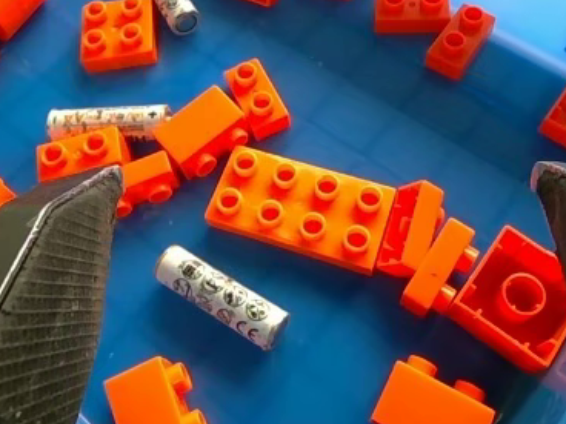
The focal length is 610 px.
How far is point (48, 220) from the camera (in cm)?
7.3
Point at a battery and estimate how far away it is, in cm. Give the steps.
Pixel: (183, 272)
Edge pixels: (159, 258), (279, 333)
Apparent size = sqrt((279 - 159)^2 + (333 - 258)^2) = 142 px
Actual size ≈ 4.5 cm
Distance from the camera = focal length * actual size / apparent size = 610 * 4.5 / 142 = 19.3 cm
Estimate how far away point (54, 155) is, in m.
0.218
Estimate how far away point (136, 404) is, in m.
0.173
